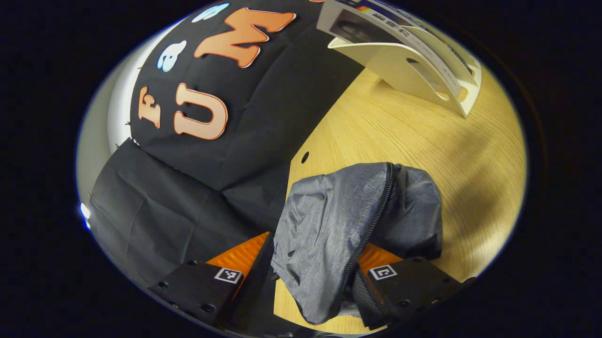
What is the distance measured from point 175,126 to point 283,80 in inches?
24.73

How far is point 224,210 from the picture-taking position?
0.896m

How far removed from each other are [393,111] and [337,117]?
27.0cm

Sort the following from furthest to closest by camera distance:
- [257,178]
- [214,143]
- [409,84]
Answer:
[257,178], [214,143], [409,84]

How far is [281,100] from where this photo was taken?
22.56 inches

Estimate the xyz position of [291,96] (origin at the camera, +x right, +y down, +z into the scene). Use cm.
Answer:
(-3.6, -37.1, 56.3)

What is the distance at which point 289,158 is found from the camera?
2.709 feet

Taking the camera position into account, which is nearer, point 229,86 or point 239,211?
point 229,86

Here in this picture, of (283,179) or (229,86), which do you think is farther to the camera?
(283,179)

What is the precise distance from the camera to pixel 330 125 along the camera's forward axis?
538 mm

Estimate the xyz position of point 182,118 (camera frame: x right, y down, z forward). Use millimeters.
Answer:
(-603, -320, 549)

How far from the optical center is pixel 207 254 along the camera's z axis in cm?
68.6

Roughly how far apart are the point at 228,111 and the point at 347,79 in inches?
21.66

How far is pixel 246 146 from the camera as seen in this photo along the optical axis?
2.419 feet

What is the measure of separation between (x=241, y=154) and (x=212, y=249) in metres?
0.710

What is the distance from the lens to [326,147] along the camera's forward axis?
48.6cm

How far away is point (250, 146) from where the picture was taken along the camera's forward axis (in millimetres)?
744
